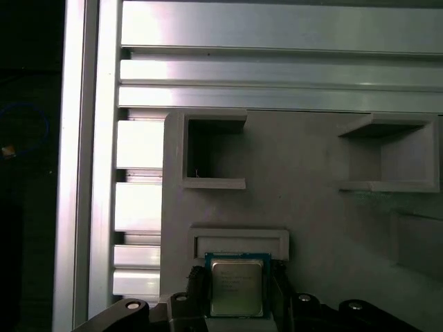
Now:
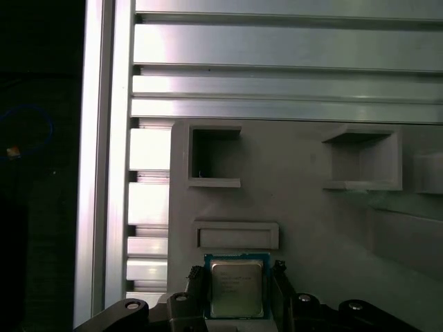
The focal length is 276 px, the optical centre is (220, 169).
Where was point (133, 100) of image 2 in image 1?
[121, 88]
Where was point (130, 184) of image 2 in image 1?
[117, 184]
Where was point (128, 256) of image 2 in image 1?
[115, 267]
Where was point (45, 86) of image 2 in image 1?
[40, 83]
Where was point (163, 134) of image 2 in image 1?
[156, 127]
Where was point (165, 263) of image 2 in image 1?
[156, 276]
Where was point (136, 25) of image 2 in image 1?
[125, 2]
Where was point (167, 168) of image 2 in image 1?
[160, 166]
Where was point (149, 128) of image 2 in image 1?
[140, 120]
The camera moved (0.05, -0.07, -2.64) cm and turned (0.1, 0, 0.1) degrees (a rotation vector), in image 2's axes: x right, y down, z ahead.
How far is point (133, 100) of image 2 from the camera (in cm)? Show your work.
In image 1: (121, 88)
Lens distortion: small
Without the rotation = (121, 88) rotated by (-0.1, 0, -0.1) degrees = (121, 89)
Shift in x = 121 - 133 = -12 px
Pixels from centre = 121 - 220 = -99 px
Depth = (focal length * move right - pixels from centre * move ahead) / shift = (276 * 0.05 - (-99) * (-2.64)) / (-12) = (13.8 - 261.36) / (-12) = -247.56 / (-12) = 20.6 cm
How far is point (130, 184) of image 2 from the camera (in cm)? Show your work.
In image 1: (117, 184)
Lens distortion: small
Without the rotation = (117, 184) rotated by (-0.1, 0, -0.1) degrees = (117, 185)
Shift in x = 117 - 130 = -13 px
Pixels from centre = 117 - 220 = -103 px
Depth = (focal length * move right - pixels from centre * move ahead) / shift = (276 * 0.05 - (-103) * (-2.64)) / (-13) = (13.8 - 271.92) / (-13) = -258.12 / (-13) = 19.9 cm
